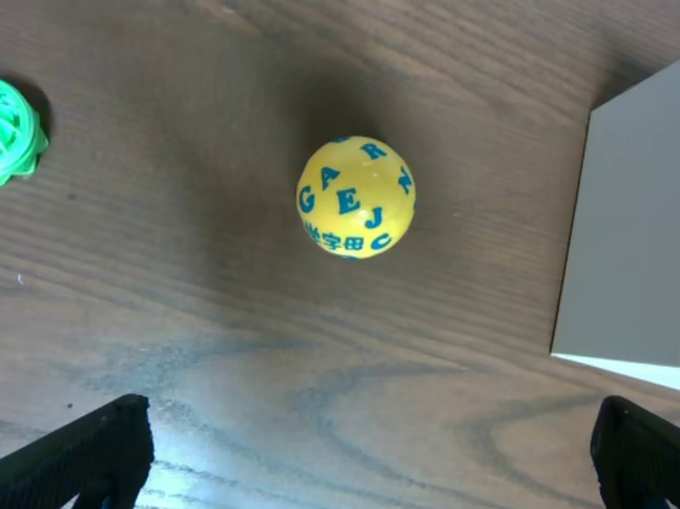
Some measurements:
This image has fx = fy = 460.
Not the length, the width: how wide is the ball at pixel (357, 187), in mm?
Around 61 mm.
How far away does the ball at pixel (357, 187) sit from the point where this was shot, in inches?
Around 8.9 in.
